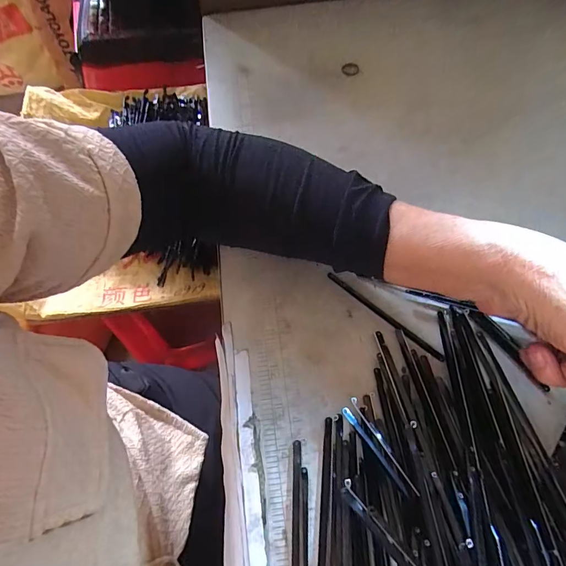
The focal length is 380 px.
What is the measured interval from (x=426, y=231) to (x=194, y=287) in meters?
0.38

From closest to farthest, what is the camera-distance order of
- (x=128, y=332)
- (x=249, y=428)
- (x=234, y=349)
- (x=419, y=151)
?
1. (x=249, y=428)
2. (x=234, y=349)
3. (x=419, y=151)
4. (x=128, y=332)

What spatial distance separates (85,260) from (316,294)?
155 millimetres

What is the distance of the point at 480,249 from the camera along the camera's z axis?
193mm

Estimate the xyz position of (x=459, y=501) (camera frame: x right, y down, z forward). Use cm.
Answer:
(9.7, 12.0, 21.0)

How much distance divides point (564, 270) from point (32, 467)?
263 mm

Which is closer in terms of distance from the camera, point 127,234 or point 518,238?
point 518,238

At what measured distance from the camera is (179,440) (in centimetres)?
35.5

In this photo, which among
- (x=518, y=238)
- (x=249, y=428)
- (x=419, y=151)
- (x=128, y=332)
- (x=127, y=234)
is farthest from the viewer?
(x=128, y=332)

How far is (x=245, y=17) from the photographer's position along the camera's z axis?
1.538 ft

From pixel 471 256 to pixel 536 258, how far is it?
0.03 m

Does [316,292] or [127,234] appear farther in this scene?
[316,292]

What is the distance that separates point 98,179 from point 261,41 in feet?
1.44

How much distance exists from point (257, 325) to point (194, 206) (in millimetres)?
100

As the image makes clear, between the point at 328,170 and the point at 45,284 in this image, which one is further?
the point at 328,170

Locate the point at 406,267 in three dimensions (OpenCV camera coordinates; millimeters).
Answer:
(71, -9, 221)

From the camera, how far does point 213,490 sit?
1.202 ft

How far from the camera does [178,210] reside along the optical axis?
0.940 ft

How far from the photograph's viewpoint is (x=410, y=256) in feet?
0.70

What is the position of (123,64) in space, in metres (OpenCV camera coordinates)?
(-0.302, -0.412, 0.721)

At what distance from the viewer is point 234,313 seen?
0.930ft

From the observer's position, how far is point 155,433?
34.8 cm

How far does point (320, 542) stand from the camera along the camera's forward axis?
220 millimetres
